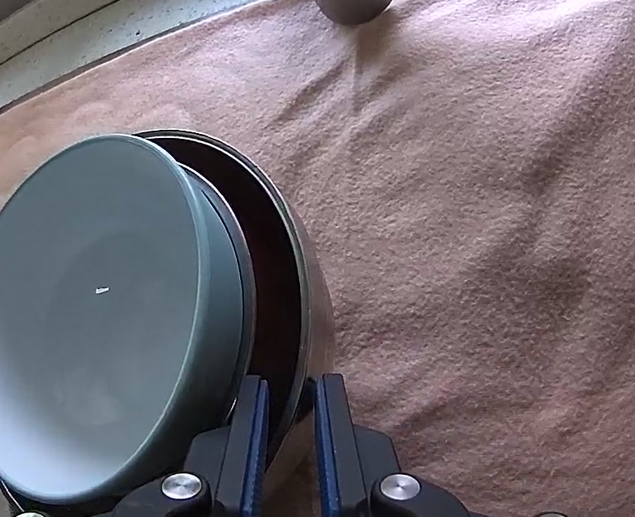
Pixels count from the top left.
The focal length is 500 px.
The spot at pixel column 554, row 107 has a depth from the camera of 187 millimetres.
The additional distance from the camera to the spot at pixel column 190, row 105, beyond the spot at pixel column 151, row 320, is 139 millimetres.
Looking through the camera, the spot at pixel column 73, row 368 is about 136 millimetres away.
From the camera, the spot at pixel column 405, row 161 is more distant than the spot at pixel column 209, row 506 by 131 millimetres.
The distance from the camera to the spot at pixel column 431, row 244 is 190 millimetres.
